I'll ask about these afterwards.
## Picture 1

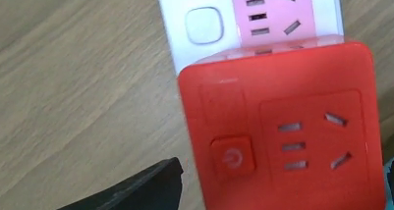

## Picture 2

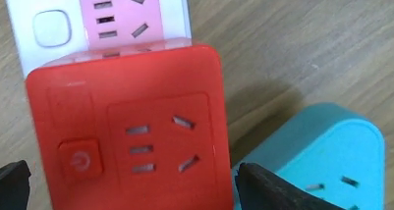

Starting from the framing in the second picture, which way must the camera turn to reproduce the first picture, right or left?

left

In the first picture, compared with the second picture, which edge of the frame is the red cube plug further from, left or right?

left

